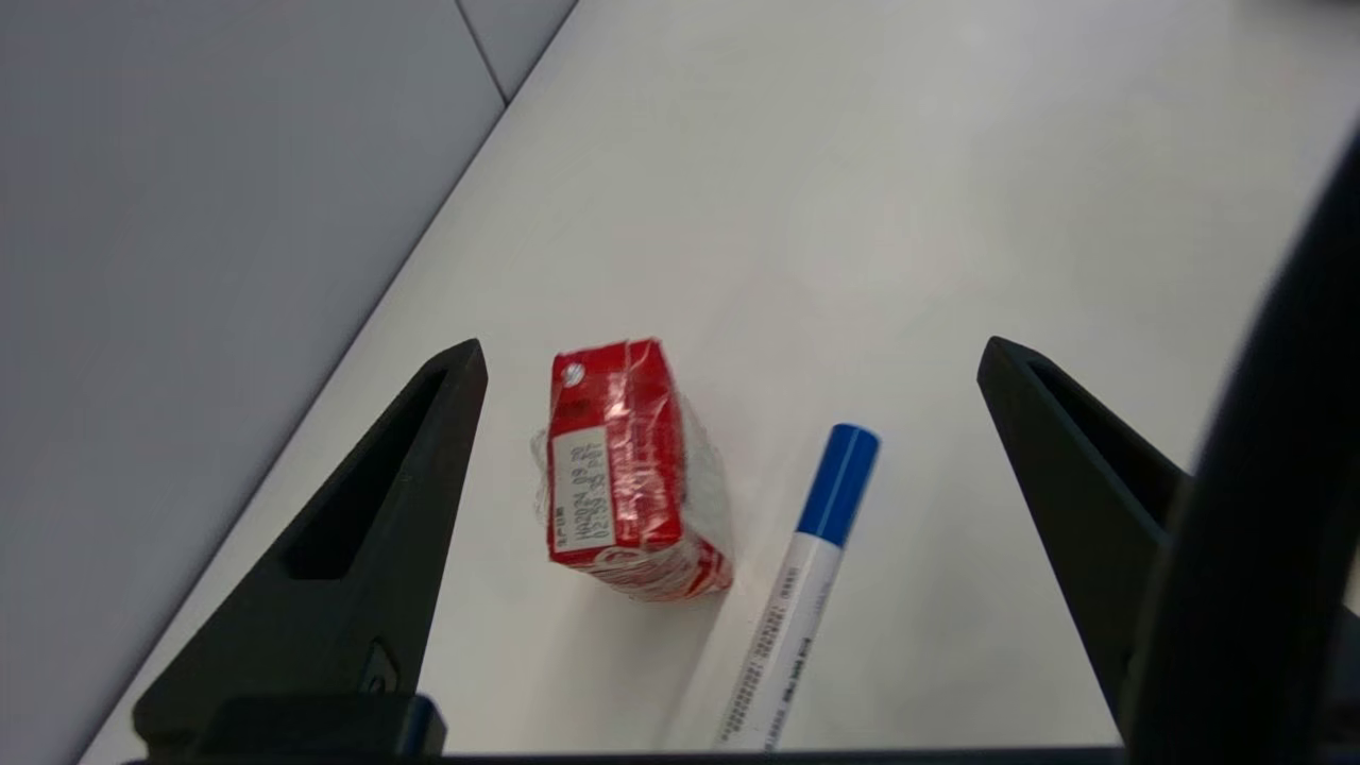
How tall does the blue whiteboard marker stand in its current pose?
0.6 inches.

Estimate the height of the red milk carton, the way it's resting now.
3.4 inches.

